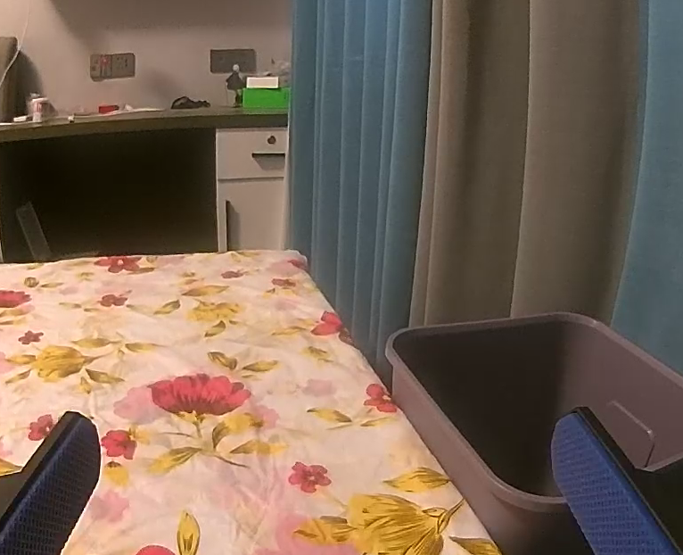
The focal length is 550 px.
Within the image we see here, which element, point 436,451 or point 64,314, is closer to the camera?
point 436,451

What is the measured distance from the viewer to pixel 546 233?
534 mm

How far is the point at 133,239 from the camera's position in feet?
5.602

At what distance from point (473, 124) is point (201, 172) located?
1.139 metres

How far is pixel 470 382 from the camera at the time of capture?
1.639 ft

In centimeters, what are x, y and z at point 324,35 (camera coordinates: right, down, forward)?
(-3.6, -53.6, 114.1)

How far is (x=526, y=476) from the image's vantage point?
563 millimetres

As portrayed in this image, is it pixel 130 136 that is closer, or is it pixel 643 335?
pixel 643 335

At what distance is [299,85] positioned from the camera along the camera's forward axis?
4.498 ft

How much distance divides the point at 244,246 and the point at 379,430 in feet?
4.123

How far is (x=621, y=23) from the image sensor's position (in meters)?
0.432

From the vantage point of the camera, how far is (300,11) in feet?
4.259

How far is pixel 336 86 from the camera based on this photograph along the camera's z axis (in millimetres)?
1075

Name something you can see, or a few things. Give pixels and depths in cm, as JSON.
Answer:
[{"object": "grey-purple bin", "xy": [516, 397], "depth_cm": 52.5}]

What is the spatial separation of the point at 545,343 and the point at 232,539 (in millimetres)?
362

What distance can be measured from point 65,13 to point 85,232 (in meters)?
0.835

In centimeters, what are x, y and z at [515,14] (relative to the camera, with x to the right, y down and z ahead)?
(19.0, -28.3, 52.8)

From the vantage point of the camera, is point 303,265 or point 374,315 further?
point 374,315
